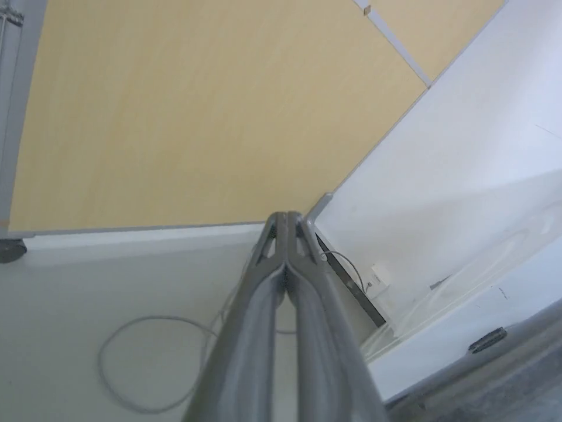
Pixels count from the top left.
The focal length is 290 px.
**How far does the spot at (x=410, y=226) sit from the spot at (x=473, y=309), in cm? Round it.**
Straight-line distance, the spot at (x=473, y=309) to the spot at (x=410, y=226): 60cm.

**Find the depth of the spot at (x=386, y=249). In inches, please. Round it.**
From the viewpoint of this photo, the spot at (x=386, y=249) is 45in away.

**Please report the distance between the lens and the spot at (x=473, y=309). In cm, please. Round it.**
From the viewpoint of this photo, the spot at (x=473, y=309) is 50cm away.

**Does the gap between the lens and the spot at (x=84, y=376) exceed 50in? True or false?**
False.

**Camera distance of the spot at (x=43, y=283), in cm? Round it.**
The spot at (x=43, y=283) appears at a camera distance of 63cm.

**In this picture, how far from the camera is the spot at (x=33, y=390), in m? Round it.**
In camera coordinates, the spot at (x=33, y=390) has a depth of 0.49m.

